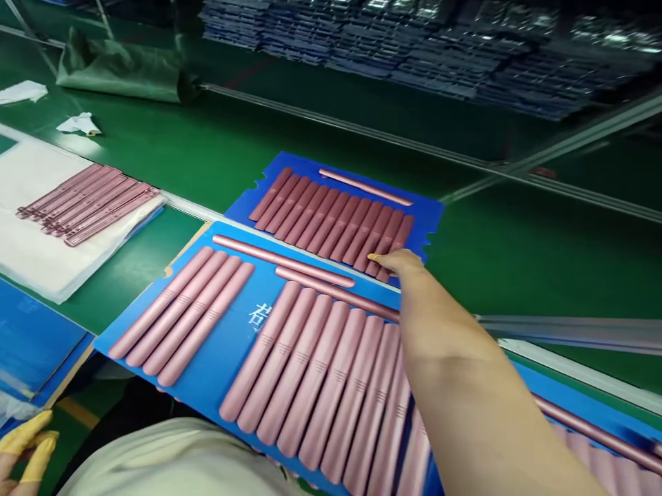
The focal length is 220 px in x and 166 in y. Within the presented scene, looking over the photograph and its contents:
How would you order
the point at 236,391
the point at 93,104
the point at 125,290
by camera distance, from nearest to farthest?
the point at 236,391 < the point at 125,290 < the point at 93,104

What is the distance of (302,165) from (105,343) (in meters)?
0.717

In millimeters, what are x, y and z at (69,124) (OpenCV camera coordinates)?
(-726, -512, 376)

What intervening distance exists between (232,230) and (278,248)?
0.104 metres

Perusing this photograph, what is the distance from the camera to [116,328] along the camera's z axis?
0.775 feet

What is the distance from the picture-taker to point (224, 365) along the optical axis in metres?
0.307

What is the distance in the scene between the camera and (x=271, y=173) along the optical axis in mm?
623

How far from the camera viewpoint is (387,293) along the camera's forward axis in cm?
46.7

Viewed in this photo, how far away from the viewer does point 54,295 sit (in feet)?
0.801

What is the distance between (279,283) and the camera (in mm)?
407

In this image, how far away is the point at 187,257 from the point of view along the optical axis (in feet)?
1.132

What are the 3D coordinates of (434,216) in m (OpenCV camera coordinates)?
(0.243, -0.114, 0.784)

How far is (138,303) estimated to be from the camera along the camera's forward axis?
270mm

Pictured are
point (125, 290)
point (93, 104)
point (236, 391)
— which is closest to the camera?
point (236, 391)

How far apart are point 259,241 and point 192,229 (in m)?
0.191

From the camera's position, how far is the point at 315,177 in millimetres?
669

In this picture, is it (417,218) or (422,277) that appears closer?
(422,277)

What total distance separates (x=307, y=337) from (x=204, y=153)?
2.209 ft

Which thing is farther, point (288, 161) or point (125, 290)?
point (288, 161)

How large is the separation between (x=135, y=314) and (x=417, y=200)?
30.86 inches

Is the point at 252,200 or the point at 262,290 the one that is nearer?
the point at 262,290

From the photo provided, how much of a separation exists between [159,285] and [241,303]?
15.1 cm

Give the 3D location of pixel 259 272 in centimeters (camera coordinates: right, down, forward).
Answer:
(-11.9, 6.2, 39.6)
